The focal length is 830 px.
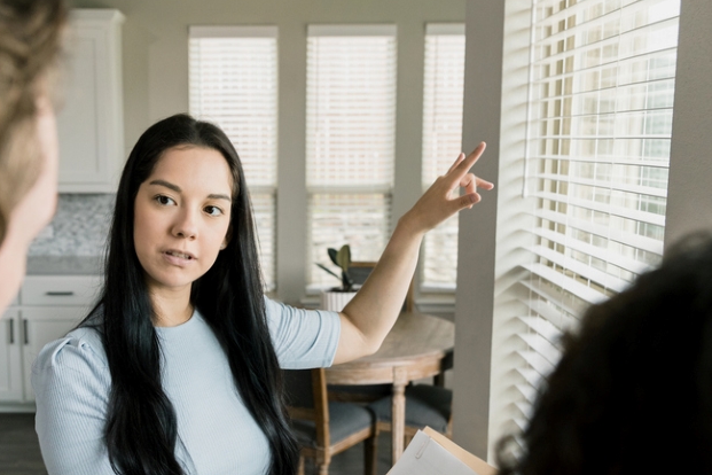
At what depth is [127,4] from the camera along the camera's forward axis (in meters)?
5.38

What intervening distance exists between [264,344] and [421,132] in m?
4.15

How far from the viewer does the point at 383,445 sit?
4792 mm

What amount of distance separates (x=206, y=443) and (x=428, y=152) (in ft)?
14.3

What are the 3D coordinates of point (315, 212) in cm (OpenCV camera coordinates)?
(-28, -17, 568)

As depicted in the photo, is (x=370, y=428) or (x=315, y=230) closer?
(x=370, y=428)

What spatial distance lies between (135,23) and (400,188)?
81.6 inches

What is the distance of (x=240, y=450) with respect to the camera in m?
1.48

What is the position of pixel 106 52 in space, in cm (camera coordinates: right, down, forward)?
(-157, -117, 511)

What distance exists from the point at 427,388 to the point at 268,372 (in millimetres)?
2537

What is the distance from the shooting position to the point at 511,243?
6.42 ft

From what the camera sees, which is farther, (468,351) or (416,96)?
(416,96)

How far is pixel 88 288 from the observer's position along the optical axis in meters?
4.88

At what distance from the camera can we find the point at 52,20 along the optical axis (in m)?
0.57

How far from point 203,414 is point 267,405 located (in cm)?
14

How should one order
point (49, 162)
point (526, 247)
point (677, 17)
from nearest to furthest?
1. point (49, 162)
2. point (677, 17)
3. point (526, 247)

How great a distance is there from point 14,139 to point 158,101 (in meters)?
5.15

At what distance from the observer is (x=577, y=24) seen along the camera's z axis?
1.74m

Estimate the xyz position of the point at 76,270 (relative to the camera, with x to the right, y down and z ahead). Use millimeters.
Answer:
(-1739, 202, 4986)

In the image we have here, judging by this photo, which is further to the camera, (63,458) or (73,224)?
(73,224)

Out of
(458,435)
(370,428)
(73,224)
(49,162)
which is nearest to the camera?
(49,162)

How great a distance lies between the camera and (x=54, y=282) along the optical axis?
4900 millimetres

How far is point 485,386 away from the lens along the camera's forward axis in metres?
2.03
